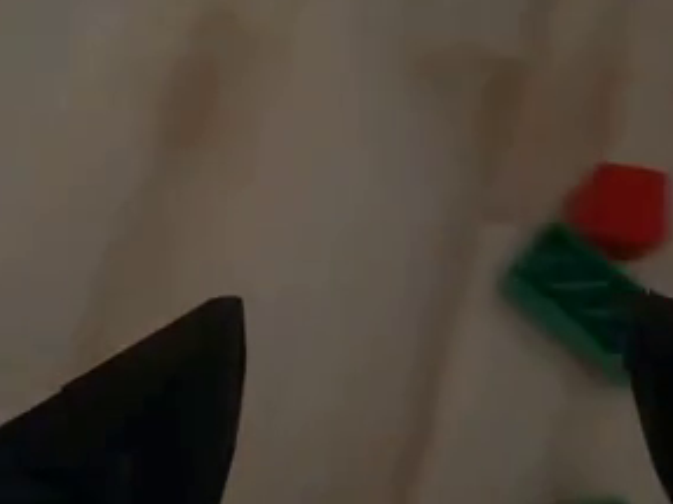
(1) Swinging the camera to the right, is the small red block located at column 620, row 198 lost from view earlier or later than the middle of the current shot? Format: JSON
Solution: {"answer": "later"}
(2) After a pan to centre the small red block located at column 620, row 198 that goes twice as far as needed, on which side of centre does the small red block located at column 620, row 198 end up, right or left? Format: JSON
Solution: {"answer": "left"}
